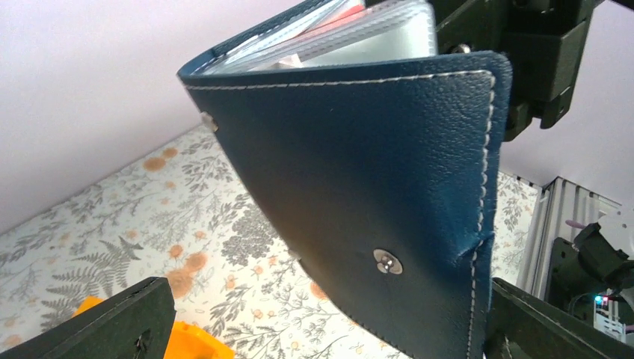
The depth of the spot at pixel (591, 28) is 59.8 centimetres.
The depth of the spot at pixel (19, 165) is 47.0 centimetres.
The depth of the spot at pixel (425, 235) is 7.7 centimetres.
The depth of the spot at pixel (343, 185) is 8.2 centimetres.
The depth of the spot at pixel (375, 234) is 8.8 centimetres.
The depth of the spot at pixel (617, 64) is 60.7 centimetres.
